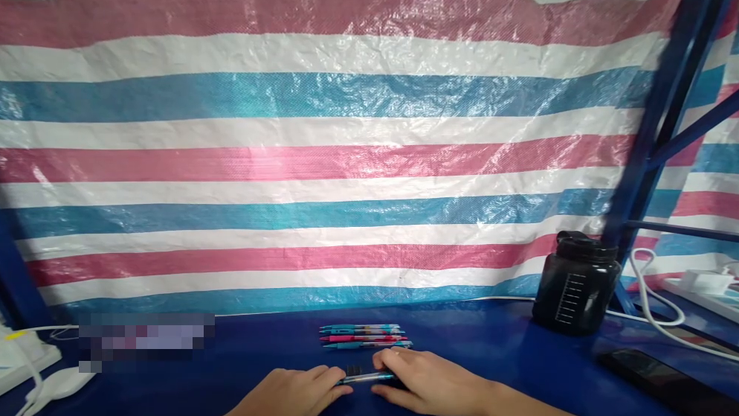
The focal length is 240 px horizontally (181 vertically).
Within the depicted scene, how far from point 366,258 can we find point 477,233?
24.4 cm

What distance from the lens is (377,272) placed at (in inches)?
20.63

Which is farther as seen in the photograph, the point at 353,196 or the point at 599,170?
the point at 599,170

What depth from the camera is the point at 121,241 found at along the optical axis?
45.4 centimetres

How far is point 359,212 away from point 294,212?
0.13 metres

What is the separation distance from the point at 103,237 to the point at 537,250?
92.9 cm

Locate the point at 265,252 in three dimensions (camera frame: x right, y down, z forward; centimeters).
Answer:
(-23.1, 12.8, 50.2)

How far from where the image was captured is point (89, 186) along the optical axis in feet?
1.43

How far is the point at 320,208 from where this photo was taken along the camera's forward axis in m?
0.48

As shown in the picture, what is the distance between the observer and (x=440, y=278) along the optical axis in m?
0.51

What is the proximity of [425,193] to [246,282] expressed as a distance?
1.558 ft

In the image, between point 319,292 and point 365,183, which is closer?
point 365,183

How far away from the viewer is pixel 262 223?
0.48 metres

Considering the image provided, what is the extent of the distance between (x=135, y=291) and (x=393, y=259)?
588 mm

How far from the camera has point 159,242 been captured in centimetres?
47.3

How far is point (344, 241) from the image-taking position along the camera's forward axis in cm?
51.2

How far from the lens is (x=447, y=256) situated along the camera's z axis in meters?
0.51

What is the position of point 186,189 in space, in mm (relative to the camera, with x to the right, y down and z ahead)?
(-354, -48, 447)

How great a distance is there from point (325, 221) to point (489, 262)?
0.37 metres

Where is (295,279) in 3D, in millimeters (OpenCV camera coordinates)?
(-170, 214, 515)
